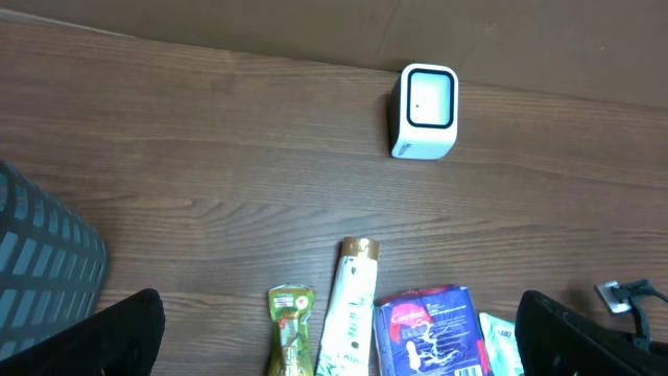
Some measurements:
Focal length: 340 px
Relative to the gripper, the purple box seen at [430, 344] is on the right.
Along the gripper's pointing direction, the purple box lies ahead of the fingertips by 206 millimeters.
